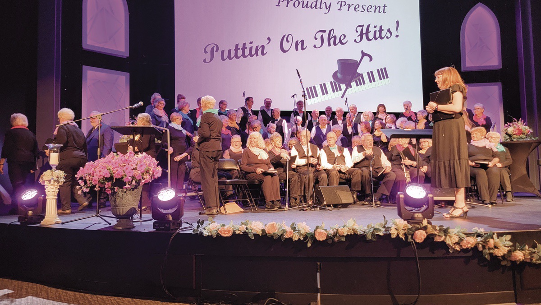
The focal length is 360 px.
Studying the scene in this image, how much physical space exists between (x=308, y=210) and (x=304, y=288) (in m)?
2.08

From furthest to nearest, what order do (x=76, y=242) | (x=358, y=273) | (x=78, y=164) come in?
1. (x=78, y=164)
2. (x=76, y=242)
3. (x=358, y=273)

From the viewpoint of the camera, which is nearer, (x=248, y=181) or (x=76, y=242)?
(x=76, y=242)

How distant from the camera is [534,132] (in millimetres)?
7602

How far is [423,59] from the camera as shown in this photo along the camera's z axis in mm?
8539

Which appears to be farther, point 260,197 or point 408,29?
point 408,29

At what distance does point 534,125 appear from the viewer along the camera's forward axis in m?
7.62

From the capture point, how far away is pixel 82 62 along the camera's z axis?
700cm

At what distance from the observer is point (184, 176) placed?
5820mm

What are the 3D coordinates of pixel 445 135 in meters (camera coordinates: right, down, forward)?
(1.74, -0.17, 3.56)

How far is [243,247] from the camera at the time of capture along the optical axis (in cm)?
277

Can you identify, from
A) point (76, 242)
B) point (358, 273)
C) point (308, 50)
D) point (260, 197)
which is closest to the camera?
point (358, 273)

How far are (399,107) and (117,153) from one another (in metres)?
5.95

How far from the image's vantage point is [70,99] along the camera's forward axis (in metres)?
6.73

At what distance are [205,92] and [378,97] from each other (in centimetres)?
373

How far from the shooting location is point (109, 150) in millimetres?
6059

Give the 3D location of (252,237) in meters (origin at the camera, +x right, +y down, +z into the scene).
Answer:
(-0.14, 0.65, 2.73)

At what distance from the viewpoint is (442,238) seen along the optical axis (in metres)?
2.54

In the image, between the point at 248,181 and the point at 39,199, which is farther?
the point at 248,181

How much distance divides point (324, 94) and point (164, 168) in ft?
12.0

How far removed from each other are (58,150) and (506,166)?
6.14 metres

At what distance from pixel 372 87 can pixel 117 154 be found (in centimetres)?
570

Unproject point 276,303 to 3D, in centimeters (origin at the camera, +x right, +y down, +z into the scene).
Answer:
(4, 115, 271)
